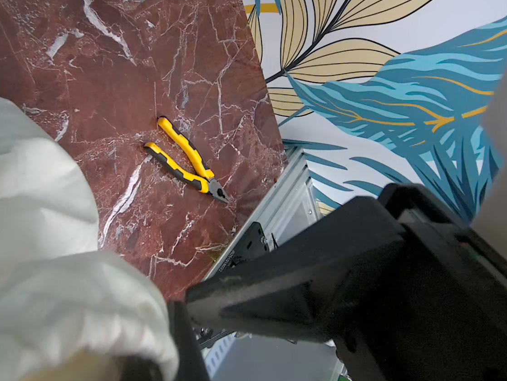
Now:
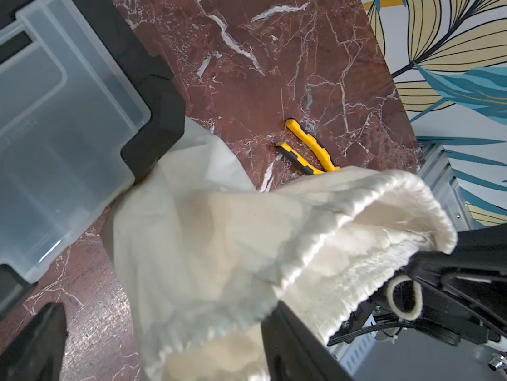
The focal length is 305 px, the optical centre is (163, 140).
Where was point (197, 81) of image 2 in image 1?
[47, 63]
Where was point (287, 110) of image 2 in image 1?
[161, 107]
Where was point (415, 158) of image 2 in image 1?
[280, 160]
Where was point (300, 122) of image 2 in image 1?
[173, 122]
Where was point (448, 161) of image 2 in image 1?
[306, 163]
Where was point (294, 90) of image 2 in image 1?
[169, 86]
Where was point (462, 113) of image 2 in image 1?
[318, 121]
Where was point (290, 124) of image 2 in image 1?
[162, 123]
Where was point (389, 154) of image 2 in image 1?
[258, 156]
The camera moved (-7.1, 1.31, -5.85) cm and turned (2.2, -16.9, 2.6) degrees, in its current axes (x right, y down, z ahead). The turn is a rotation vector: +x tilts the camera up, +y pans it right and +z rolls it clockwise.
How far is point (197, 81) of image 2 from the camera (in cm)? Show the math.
In image 1: (47, 63)
Lens distortion: small
Corrected for the turn = (47, 63) rotated by (-2.2, 16.9, -2.6) degrees = (140, 83)
Disparity in x = 140 − 197 = -57 px
Pixels from centre = 140 − 163 = -23 px
Depth = (focal length × move right − pixels from centre × move ahead) ÷ disparity = (305 × (-7.1) − (-23) × (-5.85)) ÷ (-57) = (-2165.5 − 134.55) ÷ (-57) = -2300.05 ÷ (-57) = 40.4 cm
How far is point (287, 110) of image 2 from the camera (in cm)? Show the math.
In image 1: (161, 107)
Lens distortion: small
Corrected for the turn = (161, 107) rotated by (-2.2, 16.9, -2.6) degrees = (252, 116)
Disparity in x = 252 − 287 = -35 px
Pixels from centre = 252 − 163 = 89 px
Depth = (focal length × move right − pixels from centre × move ahead) ÷ disparity = (305 × (-7.1) − 89 × (-5.85)) ÷ (-35) = (-2165.5 − (-520.65)) ÷ (-35) = -1644.85 ÷ (-35) = 47.0 cm
